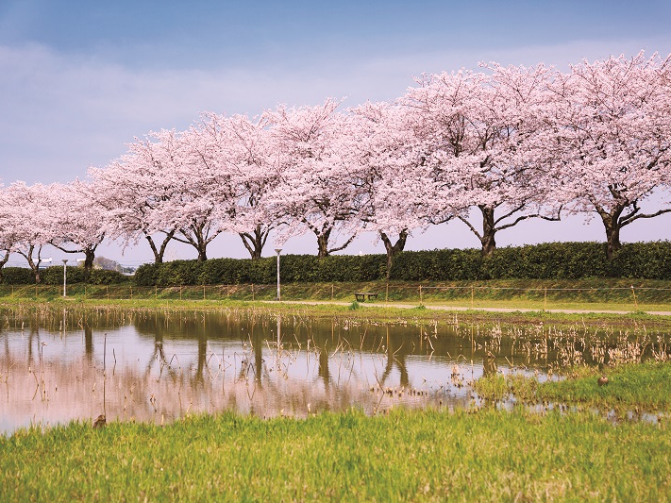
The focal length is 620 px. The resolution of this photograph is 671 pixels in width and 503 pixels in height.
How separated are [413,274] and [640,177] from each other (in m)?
15.2

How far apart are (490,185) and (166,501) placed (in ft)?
121

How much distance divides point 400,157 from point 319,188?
642 centimetres

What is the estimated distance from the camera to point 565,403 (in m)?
9.86

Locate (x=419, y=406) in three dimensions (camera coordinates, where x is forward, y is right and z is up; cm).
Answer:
(1004, 136, -250)

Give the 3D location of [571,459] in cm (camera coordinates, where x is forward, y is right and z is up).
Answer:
(633, 241, -212)

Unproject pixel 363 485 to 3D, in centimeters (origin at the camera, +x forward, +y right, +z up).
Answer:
(569, 26, -214)

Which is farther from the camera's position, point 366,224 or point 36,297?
point 36,297

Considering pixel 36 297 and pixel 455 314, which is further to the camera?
pixel 36 297

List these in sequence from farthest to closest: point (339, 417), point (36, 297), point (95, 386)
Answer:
point (36, 297) → point (95, 386) → point (339, 417)

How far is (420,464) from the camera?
6233mm

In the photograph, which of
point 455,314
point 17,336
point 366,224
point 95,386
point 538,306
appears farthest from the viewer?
point 366,224

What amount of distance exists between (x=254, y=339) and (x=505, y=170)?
24905mm

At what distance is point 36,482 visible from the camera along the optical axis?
5.87 meters

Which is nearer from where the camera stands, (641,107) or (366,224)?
(641,107)

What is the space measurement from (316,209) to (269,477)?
41723mm

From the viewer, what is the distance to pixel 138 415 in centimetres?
975

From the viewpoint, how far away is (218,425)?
8.19 metres

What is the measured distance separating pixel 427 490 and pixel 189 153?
52.7 m

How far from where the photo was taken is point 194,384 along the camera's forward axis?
41.1 ft

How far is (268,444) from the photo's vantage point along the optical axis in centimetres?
702

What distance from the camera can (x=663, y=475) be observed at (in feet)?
19.0

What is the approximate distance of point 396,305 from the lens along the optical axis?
32578 mm
